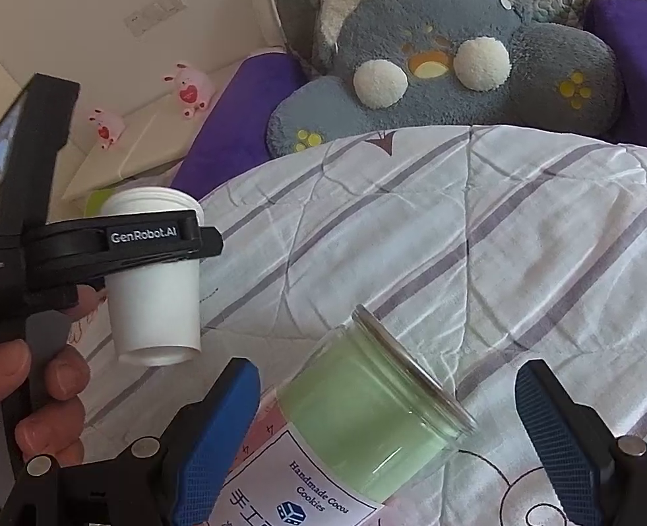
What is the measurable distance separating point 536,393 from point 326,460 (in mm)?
66

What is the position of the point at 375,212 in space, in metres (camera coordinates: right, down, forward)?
(0.030, -0.030, 0.238)

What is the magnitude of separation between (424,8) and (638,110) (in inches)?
14.63

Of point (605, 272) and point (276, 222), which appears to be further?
point (276, 222)

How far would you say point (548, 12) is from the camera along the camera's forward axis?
1.759ft

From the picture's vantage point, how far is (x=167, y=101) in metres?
1.278

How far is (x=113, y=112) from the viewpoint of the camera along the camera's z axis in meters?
1.451

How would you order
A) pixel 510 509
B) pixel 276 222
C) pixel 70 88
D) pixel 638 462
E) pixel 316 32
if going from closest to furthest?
pixel 638 462 → pixel 510 509 → pixel 70 88 → pixel 276 222 → pixel 316 32

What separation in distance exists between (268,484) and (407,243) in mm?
144

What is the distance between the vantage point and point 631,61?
384 millimetres

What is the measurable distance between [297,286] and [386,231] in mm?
60

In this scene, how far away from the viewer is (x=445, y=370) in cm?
17.3

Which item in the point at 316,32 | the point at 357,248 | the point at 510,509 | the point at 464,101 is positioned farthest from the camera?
the point at 316,32

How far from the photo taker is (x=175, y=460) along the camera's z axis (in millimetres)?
75

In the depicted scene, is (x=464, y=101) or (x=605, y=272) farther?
(x=464, y=101)

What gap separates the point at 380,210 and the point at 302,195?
2.58 inches

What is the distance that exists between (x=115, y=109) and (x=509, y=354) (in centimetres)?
172.1

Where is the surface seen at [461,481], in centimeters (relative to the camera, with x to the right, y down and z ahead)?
(5.4, 9.1, 14.4)

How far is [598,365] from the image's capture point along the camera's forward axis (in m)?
0.138

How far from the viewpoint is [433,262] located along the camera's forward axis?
205mm

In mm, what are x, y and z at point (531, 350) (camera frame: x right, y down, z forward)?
(89, 38, 157)

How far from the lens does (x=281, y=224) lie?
0.271m

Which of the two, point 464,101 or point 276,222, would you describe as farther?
point 464,101
